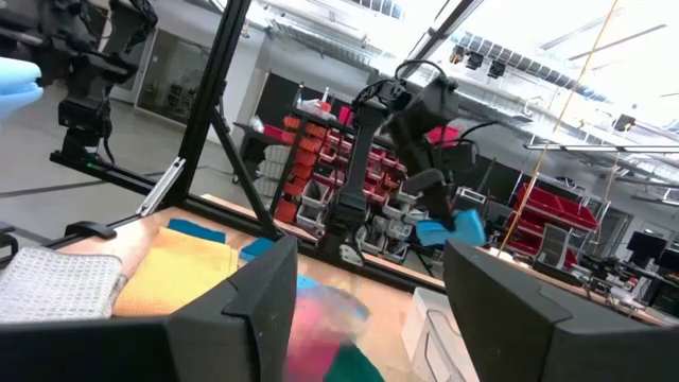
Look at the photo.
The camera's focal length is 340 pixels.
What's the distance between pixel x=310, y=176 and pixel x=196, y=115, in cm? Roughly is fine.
193 centimeters or so.
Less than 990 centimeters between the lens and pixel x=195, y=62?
yes
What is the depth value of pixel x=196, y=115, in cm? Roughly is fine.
Somewhere near 72 centimeters.
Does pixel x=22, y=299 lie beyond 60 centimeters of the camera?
no
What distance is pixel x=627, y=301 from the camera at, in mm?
Somewhere near 2291 millimeters.
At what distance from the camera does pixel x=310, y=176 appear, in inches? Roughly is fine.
Estimated at 104 inches.
